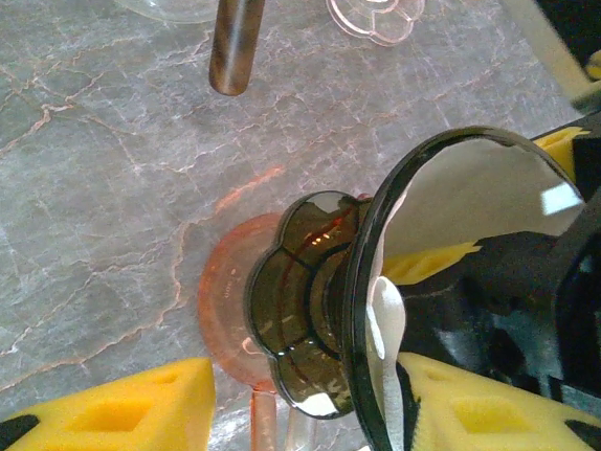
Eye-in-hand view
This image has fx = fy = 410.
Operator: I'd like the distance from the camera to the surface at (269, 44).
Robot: 277 mm
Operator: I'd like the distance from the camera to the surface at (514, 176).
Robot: 122 mm
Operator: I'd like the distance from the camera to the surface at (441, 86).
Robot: 345 mm
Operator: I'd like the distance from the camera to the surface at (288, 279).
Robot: 160 mm
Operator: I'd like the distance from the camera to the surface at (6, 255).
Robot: 198 mm
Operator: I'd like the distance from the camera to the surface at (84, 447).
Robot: 58 mm
